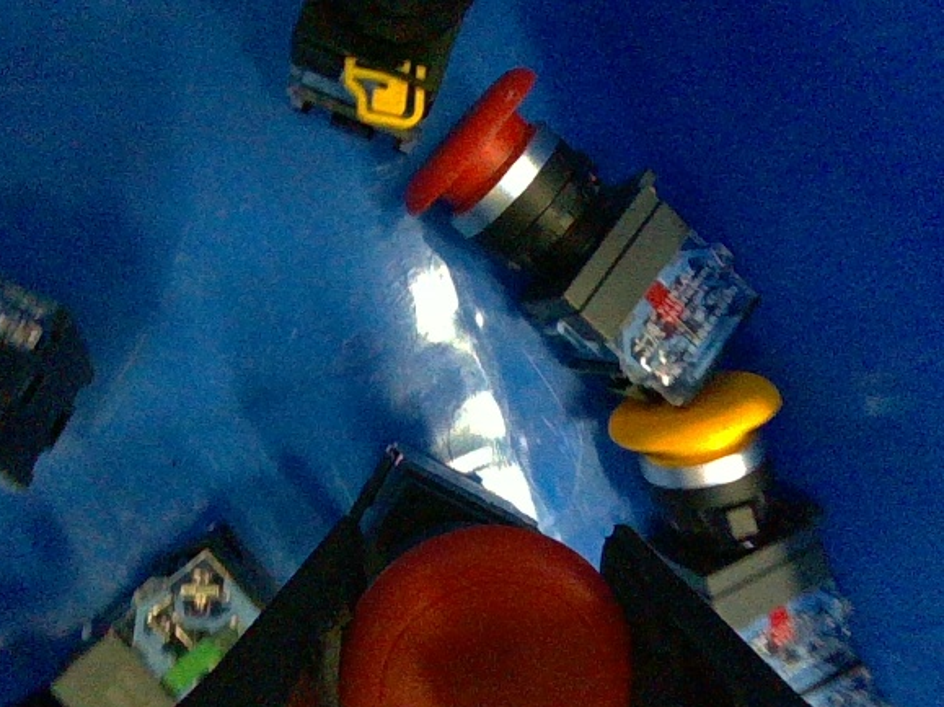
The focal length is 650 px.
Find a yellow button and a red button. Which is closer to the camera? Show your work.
Yellow button: pixel (695, 412), depth: about 14.0 cm
Red button: pixel (483, 657), depth: about 7.5 cm
Depths: 7.5 < 14.0
Answer: red button
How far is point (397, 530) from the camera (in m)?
0.121
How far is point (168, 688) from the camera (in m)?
0.123
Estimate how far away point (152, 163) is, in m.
0.142
